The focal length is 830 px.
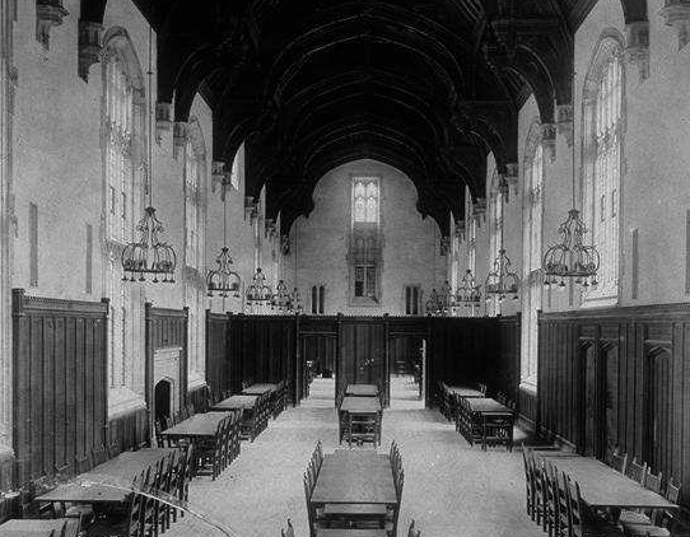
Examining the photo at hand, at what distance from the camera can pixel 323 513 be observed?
7.94 metres

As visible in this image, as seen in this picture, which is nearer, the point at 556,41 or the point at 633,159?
the point at 633,159

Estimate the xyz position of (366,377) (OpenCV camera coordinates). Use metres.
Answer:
(0.65, 3.35, 25.69)

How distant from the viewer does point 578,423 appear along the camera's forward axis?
14.3 metres

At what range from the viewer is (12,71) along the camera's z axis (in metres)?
9.01

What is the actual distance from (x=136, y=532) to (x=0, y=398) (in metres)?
2.01

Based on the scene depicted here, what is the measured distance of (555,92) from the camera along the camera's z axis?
50.7 ft

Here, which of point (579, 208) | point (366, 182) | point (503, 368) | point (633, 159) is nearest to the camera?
point (633, 159)

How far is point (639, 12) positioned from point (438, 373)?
1531 centimetres

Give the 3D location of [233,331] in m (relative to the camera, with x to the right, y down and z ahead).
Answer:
(-3.21, 1.82, 24.14)

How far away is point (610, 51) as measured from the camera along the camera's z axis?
43.4 ft

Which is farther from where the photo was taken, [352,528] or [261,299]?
[261,299]

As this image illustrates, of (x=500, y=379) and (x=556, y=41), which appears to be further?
(x=500, y=379)

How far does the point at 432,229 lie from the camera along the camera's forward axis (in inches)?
1484

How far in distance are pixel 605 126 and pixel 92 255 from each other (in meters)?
8.28

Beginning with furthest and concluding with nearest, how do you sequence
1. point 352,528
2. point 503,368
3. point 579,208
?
point 503,368, point 579,208, point 352,528

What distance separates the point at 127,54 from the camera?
1413cm

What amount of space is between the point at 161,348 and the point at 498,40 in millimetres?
8424

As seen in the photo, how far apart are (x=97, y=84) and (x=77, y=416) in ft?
15.9

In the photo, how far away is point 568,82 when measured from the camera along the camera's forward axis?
1533cm

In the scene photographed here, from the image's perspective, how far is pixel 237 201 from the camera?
24.6 meters

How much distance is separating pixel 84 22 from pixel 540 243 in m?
10.8

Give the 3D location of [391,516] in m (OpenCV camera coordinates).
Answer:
(0.48, 2.56, 8.61)
